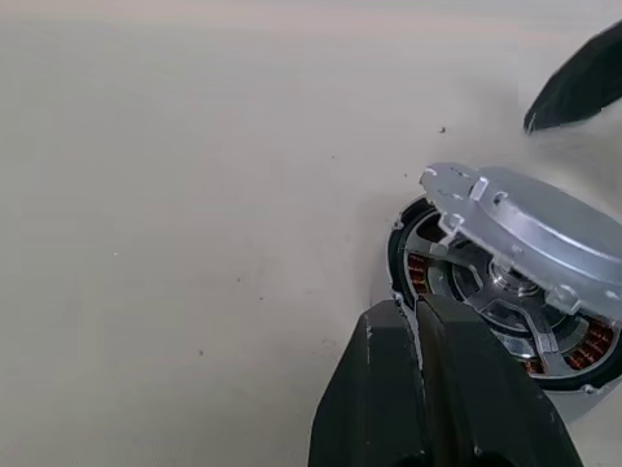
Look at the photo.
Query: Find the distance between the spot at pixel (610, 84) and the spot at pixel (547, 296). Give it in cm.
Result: 10.0cm
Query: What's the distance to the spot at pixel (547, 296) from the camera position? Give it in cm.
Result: 13.1cm
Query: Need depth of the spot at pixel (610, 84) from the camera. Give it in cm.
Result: 18.1cm
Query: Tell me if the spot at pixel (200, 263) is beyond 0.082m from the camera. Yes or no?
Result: yes
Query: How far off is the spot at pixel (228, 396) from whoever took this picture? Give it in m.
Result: 0.151m
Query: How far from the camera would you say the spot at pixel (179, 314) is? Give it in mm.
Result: 168mm
